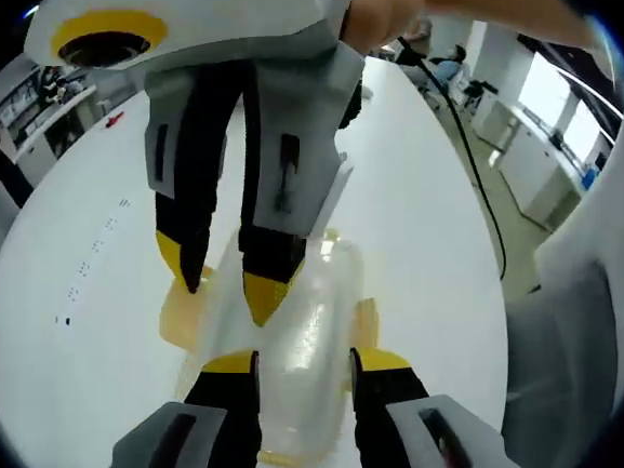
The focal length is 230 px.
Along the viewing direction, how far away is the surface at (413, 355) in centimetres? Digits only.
19.7
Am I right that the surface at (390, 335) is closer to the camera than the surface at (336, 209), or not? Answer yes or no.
Yes
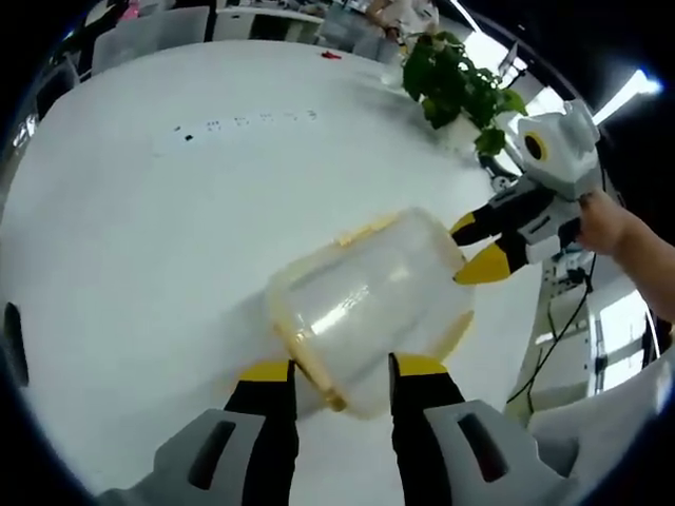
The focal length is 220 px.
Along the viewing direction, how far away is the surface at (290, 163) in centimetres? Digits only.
25.7
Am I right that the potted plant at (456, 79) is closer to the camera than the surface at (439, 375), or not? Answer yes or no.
No
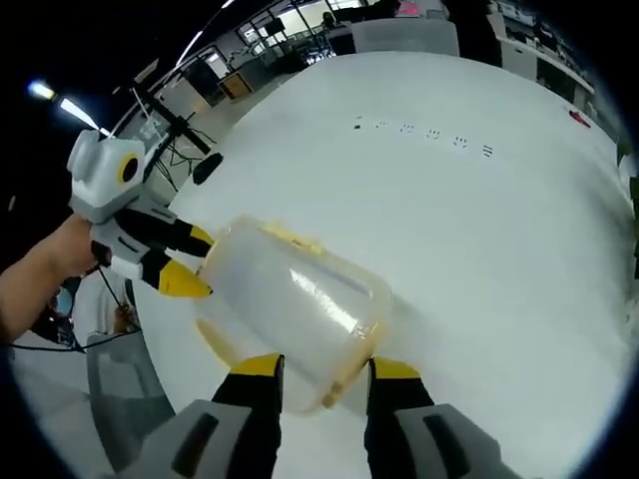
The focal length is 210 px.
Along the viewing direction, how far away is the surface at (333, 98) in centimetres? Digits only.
38.9
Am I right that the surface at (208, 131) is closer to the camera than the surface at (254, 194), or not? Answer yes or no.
No
